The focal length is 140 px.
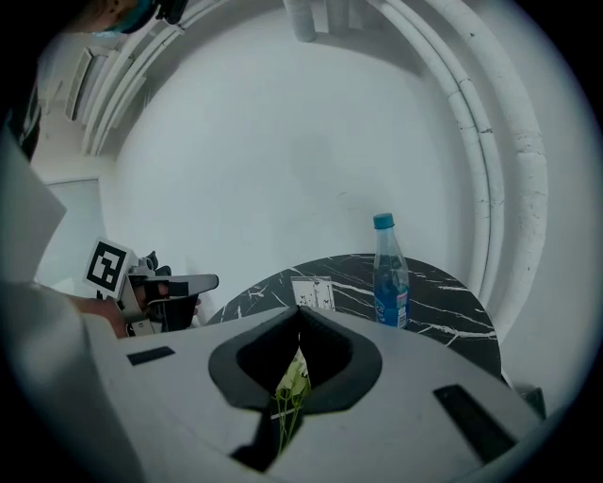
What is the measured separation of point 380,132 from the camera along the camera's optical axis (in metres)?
0.508

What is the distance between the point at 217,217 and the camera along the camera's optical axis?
0.794 m

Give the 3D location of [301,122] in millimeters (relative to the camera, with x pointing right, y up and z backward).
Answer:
(3, 561, -569)

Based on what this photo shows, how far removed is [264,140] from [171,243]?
1.144m

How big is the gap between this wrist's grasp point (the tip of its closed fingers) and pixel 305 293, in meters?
0.189

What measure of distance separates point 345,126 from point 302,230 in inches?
21.08

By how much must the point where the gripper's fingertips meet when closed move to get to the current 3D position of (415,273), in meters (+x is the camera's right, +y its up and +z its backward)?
(0.355, -0.051, -0.255)

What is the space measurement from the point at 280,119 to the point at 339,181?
0.438m

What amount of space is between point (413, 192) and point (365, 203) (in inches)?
9.44

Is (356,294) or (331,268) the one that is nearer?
(356,294)

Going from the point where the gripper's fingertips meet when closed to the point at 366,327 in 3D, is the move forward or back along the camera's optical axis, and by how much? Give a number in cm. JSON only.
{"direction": "back", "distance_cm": 3.6}

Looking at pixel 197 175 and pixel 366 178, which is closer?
pixel 366 178

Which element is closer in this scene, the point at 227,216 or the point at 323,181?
the point at 323,181

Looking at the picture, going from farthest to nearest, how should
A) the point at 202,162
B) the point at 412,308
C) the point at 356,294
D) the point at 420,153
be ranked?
the point at 202,162
the point at 420,153
the point at 356,294
the point at 412,308

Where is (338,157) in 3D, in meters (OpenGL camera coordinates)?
(0.169, 0.372, -0.581)

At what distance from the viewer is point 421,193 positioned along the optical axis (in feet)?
1.739

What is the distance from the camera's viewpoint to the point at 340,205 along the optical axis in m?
0.633

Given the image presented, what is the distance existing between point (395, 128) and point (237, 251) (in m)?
1.056

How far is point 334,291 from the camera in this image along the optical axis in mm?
423

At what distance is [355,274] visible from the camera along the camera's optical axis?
1.585 ft

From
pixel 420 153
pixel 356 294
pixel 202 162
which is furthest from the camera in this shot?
pixel 202 162

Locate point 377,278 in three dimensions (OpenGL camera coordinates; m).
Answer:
(0.130, -0.068, -0.222)

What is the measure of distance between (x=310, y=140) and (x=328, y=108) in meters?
0.188

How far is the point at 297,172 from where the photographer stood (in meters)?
0.638

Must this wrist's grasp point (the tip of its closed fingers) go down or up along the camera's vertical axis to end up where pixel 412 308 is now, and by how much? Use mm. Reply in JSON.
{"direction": "down", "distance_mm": 105}

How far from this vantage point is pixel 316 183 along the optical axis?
2.078 ft

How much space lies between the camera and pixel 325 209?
2.145 feet
